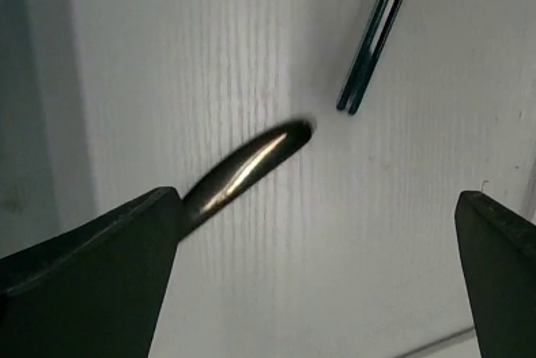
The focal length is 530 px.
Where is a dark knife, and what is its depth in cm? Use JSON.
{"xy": [248, 172], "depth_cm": 23.7}
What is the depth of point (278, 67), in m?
0.225
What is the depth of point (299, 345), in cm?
26.6
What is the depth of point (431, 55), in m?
0.218
